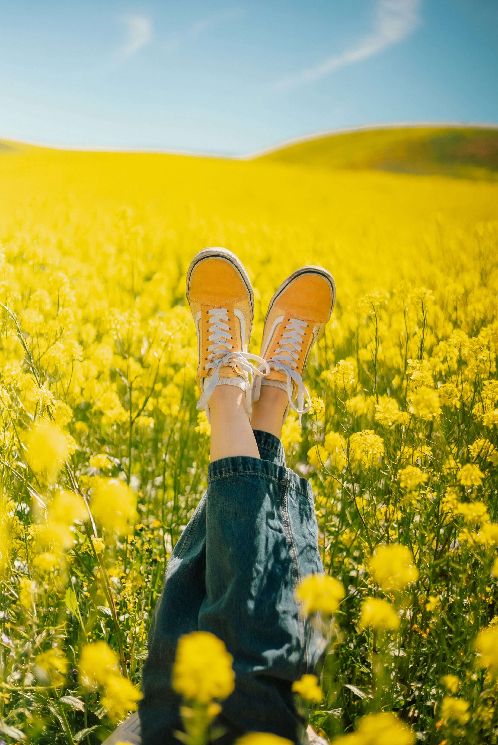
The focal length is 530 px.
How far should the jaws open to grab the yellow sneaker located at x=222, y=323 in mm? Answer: 80 millimetres.
